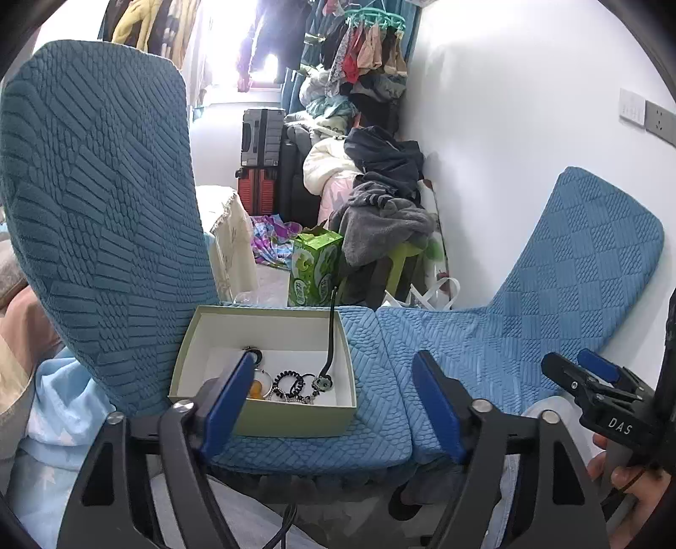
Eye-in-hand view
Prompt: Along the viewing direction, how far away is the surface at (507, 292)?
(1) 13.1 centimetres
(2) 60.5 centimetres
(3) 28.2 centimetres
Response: 2

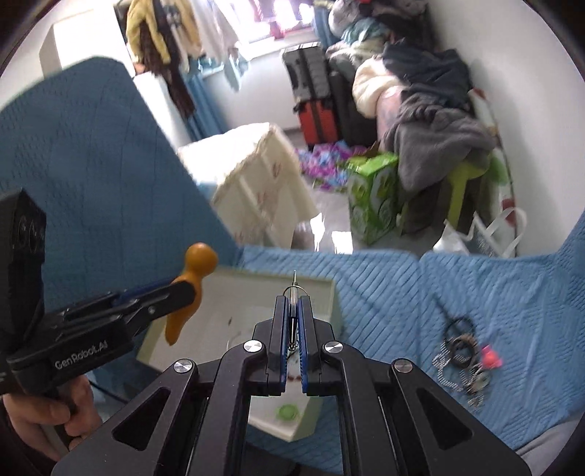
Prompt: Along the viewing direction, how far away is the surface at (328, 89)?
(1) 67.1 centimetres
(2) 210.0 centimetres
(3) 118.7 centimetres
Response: 3

